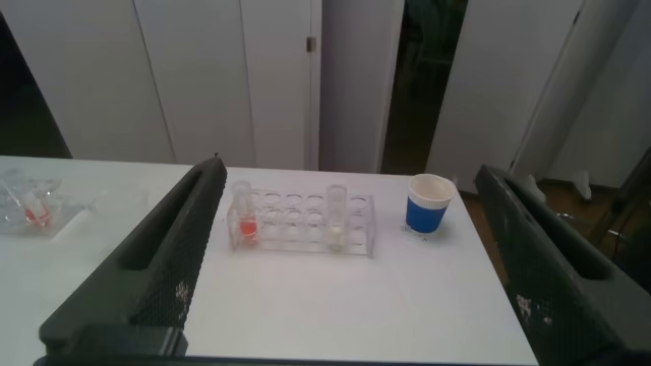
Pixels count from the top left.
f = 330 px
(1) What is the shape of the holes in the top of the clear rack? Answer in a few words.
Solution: Round, like circles
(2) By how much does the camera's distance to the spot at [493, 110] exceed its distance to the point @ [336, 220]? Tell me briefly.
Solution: Close to 37.4 inches.
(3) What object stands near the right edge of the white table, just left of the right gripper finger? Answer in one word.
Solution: Cup
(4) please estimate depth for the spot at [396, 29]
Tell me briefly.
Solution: 41.7 inches, roughly.
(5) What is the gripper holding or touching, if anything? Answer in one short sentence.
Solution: The gripper is not holding anything.
